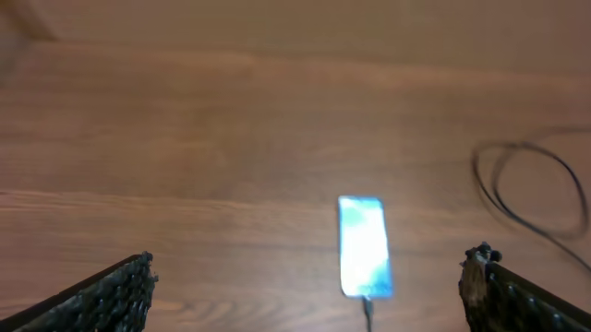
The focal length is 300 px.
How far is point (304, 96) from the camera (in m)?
0.639
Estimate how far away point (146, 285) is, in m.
0.090
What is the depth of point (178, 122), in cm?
58.9
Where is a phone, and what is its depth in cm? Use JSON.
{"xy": [366, 271], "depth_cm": 46.3}
